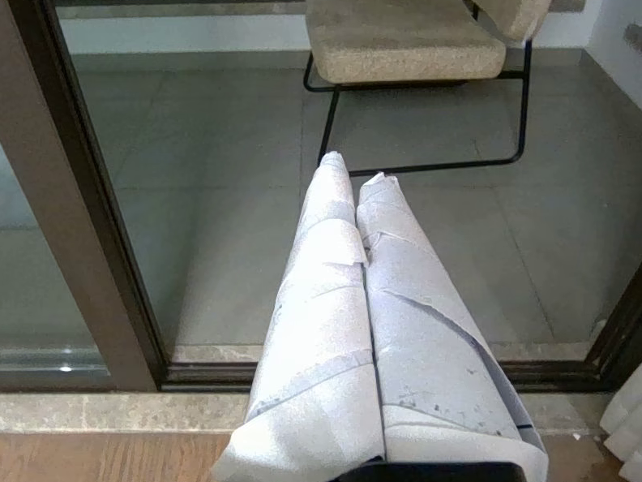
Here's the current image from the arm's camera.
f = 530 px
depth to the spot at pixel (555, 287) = 1.33 m.
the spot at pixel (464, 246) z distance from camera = 1.43 m.
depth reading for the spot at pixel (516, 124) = 1.83 m.
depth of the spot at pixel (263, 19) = 2.12 m.
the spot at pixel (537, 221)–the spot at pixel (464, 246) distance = 0.24 m.
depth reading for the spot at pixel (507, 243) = 1.44 m.
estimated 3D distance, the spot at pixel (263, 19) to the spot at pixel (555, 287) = 1.53 m.
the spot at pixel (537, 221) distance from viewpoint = 1.49 m.
